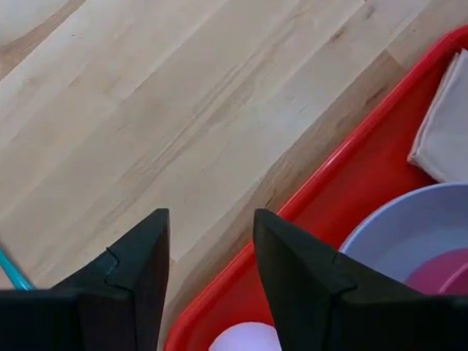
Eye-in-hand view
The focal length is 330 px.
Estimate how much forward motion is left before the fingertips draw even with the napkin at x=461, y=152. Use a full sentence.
The gripper's remaining advance to be level with the napkin at x=461, y=152 is 190 mm.
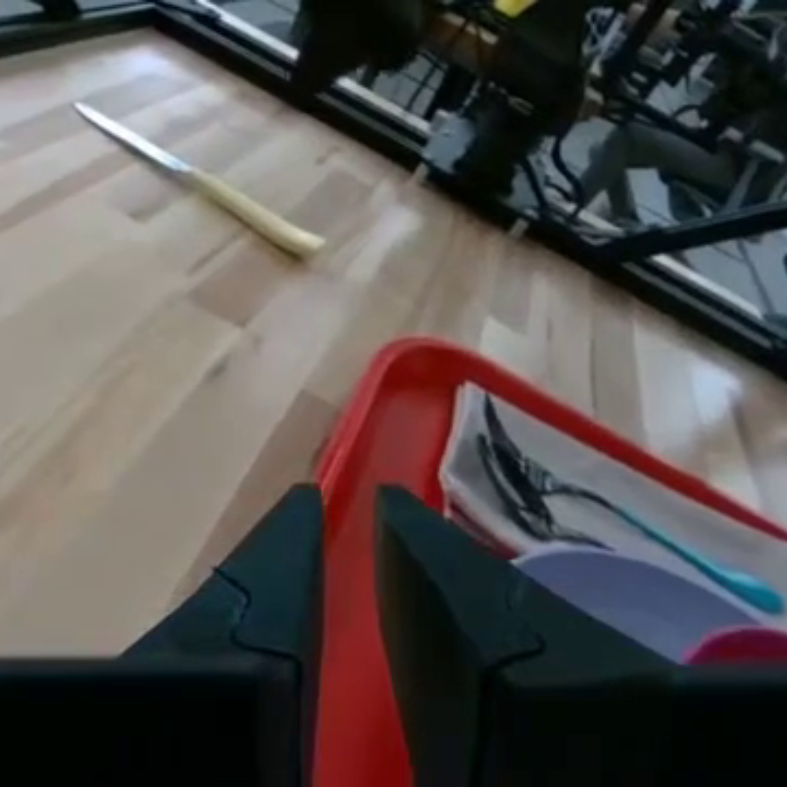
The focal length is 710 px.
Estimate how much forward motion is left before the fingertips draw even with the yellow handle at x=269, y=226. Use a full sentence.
The gripper's remaining advance to be level with the yellow handle at x=269, y=226 is 393 mm.
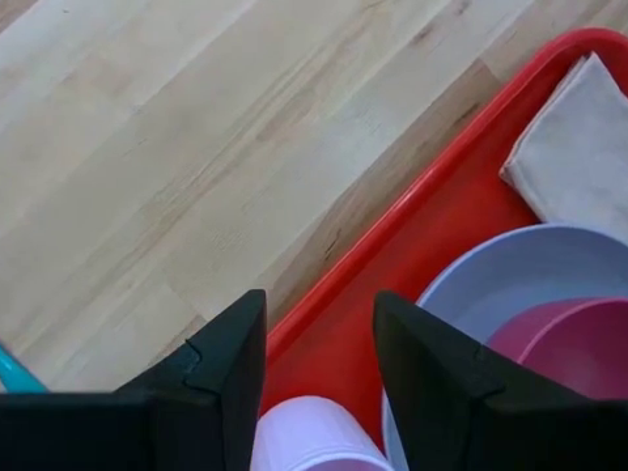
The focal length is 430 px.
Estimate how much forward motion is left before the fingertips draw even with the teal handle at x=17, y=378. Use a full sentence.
The gripper's remaining advance to be level with the teal handle at x=17, y=378 is 125 mm.
